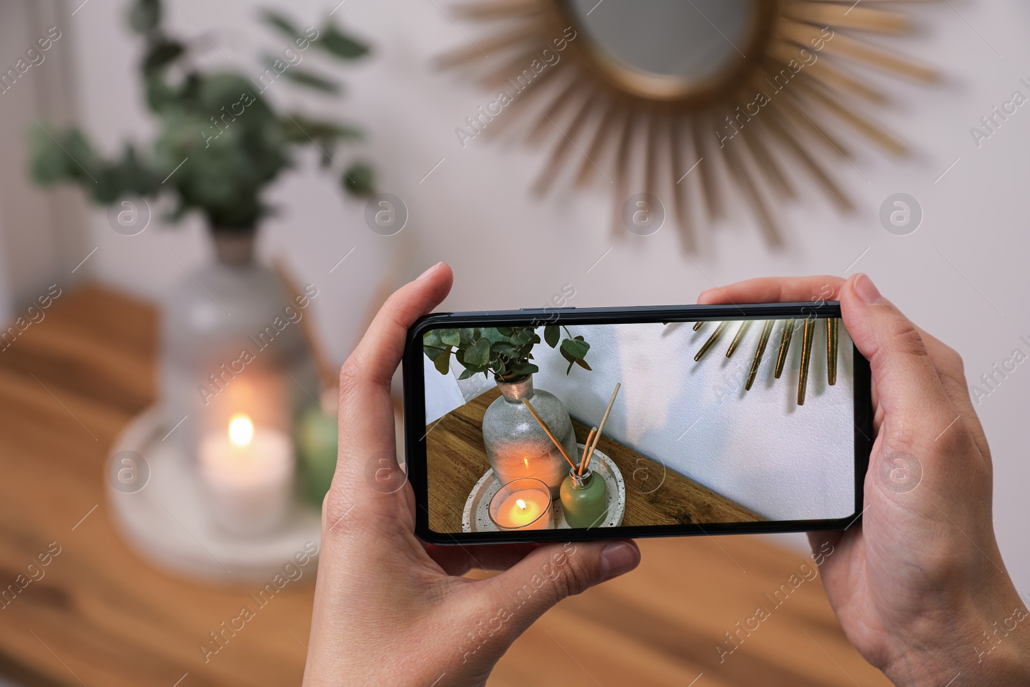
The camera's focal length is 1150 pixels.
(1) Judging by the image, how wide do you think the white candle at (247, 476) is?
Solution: Roughly 8.1 cm.
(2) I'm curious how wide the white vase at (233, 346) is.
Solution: Roughly 13.0 cm.
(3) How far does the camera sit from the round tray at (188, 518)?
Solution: Roughly 104.5 cm.
